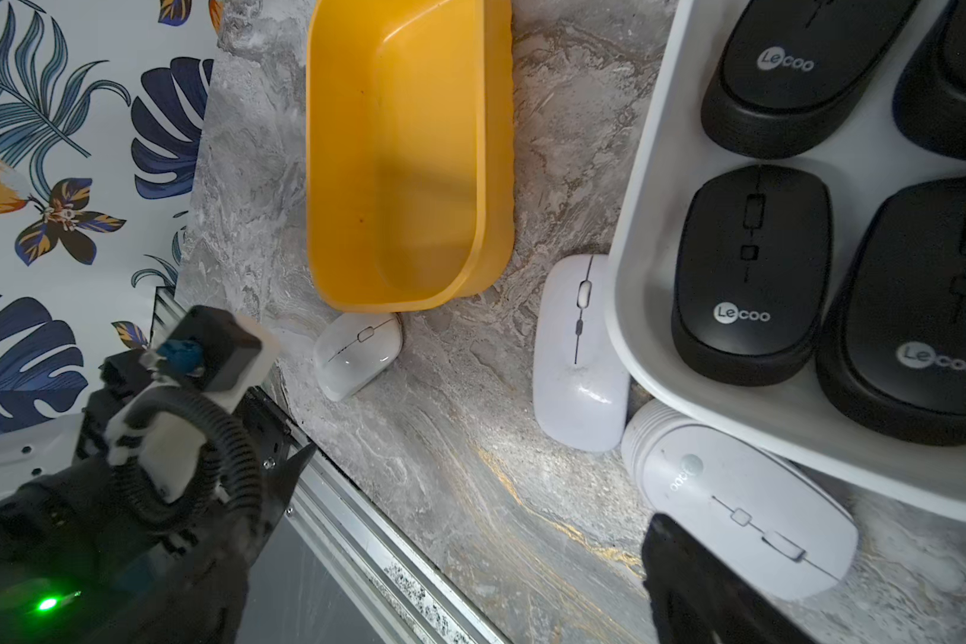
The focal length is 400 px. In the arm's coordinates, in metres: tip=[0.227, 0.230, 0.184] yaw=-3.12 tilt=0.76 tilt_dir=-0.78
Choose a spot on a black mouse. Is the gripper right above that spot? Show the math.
Black mouse: pixel (823, 19)
Going straight down, the gripper lands at: (608, 423)
Gap right in the picture ≈ 0.093 m
Gap up in the picture ≈ 0.170 m
Picture right, in the arm's axes = (cos(yaw), sin(yaw)) = (cos(-3.12), sin(-3.12)) = (-1.000, -0.022)
Picture up, in the arm's axes = (-sin(yaw), cos(yaw)) = (0.022, -1.000)
Move = gap right · picture right + gap up · picture up = 0.093 · (-1.000, -0.022) + 0.170 · (0.022, -1.000) = (-0.089, -0.172) m
Target = tip + move = (0.227, 0.230) + (-0.089, -0.172) = (0.138, 0.058) m
Length of the move = √((-0.089)² + (-0.172)²) = 0.194 m
Lined up (within 0.02 m)? 0.194 ≥ 0.02, so no
